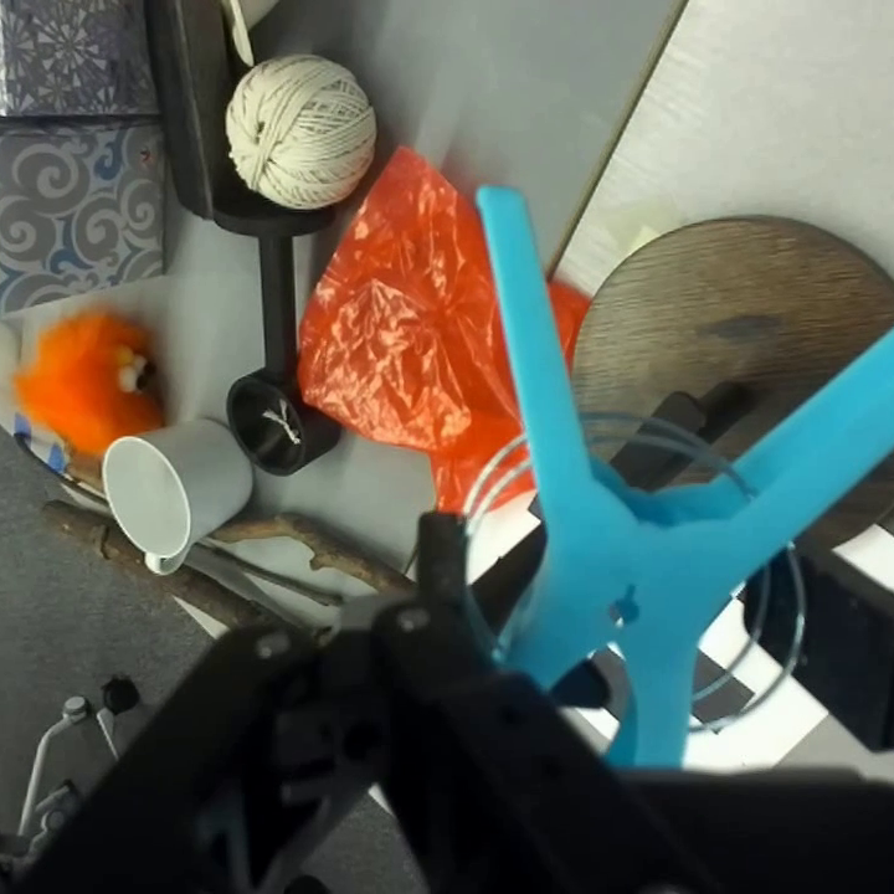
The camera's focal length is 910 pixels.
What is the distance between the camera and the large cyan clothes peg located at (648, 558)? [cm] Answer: 15.5 centimeters
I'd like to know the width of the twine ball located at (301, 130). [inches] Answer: 3.3 inches
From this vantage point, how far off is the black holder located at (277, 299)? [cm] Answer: 55.8 centimeters
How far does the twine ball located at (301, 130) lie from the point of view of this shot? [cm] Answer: 47.9 centimeters
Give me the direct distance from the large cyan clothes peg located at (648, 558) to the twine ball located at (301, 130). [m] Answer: 0.388 meters
